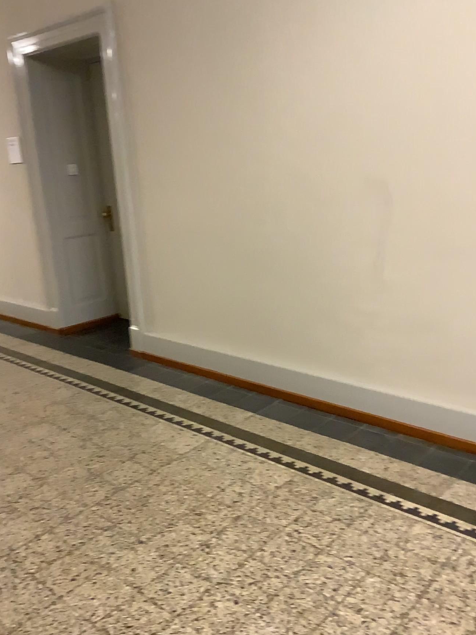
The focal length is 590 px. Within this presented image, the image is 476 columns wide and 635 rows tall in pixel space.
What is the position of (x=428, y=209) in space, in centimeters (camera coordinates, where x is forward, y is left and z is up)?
(287, -93, 53)

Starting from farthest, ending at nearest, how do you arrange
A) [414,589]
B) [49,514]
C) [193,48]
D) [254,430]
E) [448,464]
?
[193,48] → [254,430] → [448,464] → [49,514] → [414,589]

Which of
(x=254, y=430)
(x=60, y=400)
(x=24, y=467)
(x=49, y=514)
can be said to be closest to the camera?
(x=49, y=514)

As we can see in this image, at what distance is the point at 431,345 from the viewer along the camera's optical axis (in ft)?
9.96

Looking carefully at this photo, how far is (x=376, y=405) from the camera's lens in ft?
10.8

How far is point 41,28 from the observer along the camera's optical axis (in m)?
4.45

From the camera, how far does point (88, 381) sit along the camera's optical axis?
419cm

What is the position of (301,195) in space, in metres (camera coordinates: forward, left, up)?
(3.33, -0.36, 0.69)

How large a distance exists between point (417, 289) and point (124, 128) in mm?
2331

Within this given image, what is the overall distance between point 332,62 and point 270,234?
100cm

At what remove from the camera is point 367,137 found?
2.98 metres

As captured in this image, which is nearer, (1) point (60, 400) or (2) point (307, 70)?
(2) point (307, 70)

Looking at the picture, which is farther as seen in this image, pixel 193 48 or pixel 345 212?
pixel 193 48

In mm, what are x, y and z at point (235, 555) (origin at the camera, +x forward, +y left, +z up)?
(2302, 12, -938)

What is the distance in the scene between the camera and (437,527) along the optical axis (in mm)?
2407

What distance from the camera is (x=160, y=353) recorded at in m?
4.42

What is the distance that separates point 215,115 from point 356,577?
271 cm

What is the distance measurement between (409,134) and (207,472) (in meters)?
1.93

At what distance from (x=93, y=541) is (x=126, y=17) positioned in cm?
334

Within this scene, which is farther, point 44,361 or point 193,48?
point 44,361

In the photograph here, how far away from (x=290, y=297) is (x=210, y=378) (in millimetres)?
910

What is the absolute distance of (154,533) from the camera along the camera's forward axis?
8.08 ft

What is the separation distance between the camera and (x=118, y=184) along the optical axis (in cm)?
427
